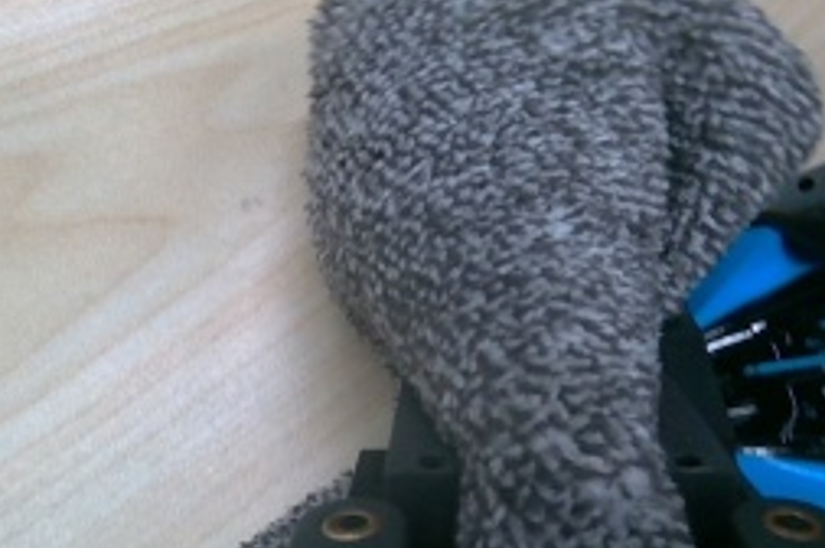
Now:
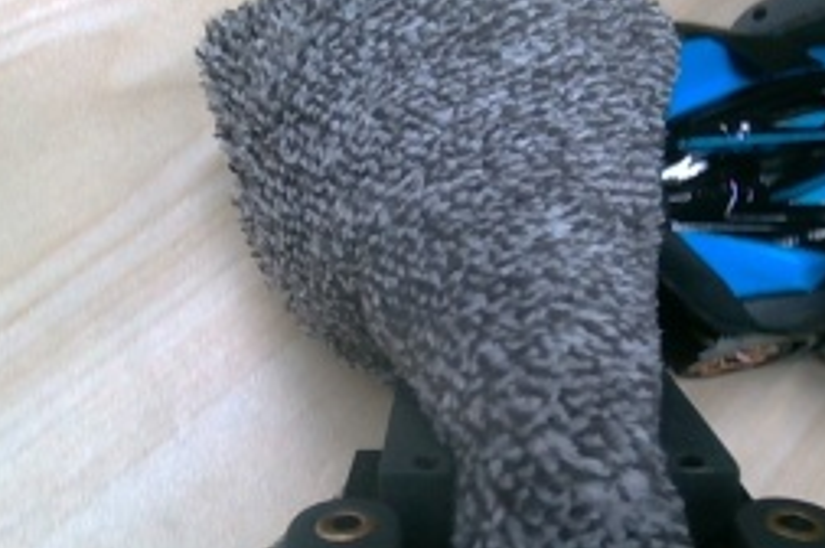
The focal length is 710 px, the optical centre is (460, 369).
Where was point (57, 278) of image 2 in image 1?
out of view
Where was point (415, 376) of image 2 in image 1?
on the gripper
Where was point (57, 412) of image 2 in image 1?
out of view
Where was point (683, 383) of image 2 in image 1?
out of view
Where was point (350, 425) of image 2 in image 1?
out of view
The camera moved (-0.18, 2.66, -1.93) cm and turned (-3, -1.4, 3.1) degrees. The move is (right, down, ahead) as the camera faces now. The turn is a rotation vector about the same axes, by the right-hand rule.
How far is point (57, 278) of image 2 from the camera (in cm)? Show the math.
In image 1: out of view, so can't triangulate
Depth ≈ 12.1 cm
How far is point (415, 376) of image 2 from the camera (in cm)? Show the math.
In image 1: it moves with the camera, so can't triangulate
Depth ≈ 8.6 cm
